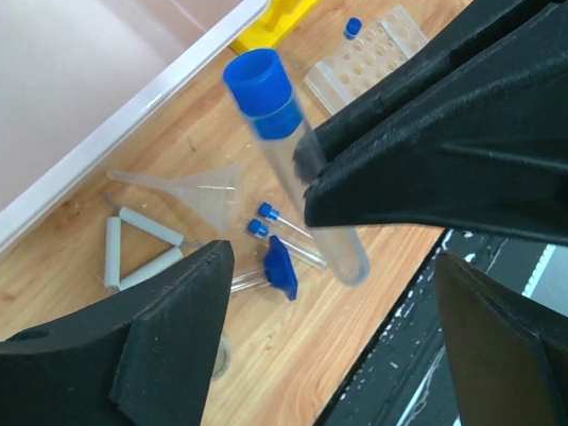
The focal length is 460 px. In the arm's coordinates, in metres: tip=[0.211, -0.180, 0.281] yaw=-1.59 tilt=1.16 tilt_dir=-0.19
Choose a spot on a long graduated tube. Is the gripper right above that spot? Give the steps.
Long graduated tube: at (257, 81)
Going straight down, the gripper lands at: (215, 290)
Error right in the picture: about -0.038 m (measured in the arm's xy plane; from this camera angle, the point appears right of the landing spot)
Error up in the picture: about 0.025 m
Picture right, in the arm's axes = (cos(yaw), sin(yaw)) = (cos(-1.59), sin(-1.59)) = (-0.019, -1.000)
Picture up, in the arm's axes = (-sin(yaw), cos(yaw)) = (1.000, -0.019)
Move = error right * picture right + error up * picture up = -0.038 * (-0.019, -1.000) + 0.025 * (1.000, -0.019) = (0.026, 0.038) m
Target = tip + move = (0.211, -0.180) + (0.026, 0.038) = (0.237, -0.142) m
Length of the move = sqrt(0.026^2 + 0.038^2) = 0.046 m
Lined up (within 0.02 m)? 0.046 >= 0.02, so no
